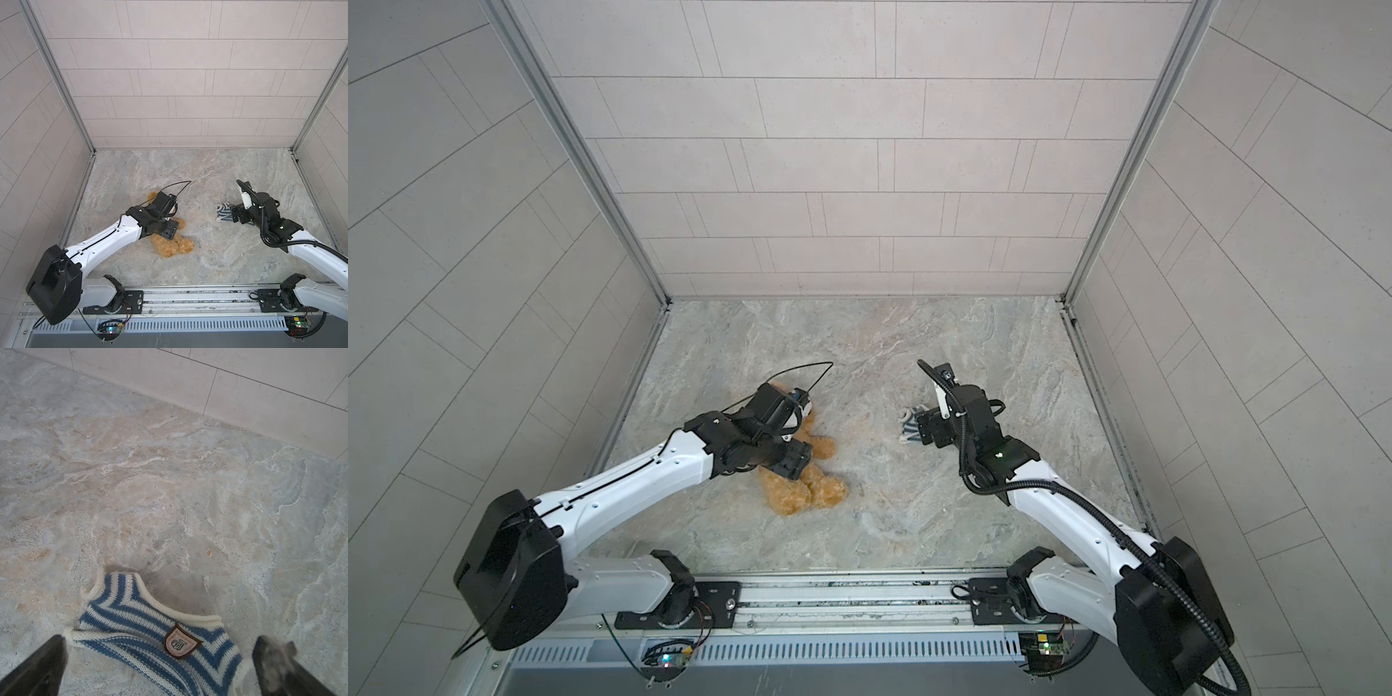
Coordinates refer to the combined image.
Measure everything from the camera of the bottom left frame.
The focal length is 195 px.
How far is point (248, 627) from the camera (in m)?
0.242
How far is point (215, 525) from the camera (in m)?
0.303
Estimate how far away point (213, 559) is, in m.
0.277
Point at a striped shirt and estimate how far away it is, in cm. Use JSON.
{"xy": [143, 628], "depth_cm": 21.9}
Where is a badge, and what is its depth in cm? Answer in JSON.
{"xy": [180, 641], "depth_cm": 21.2}
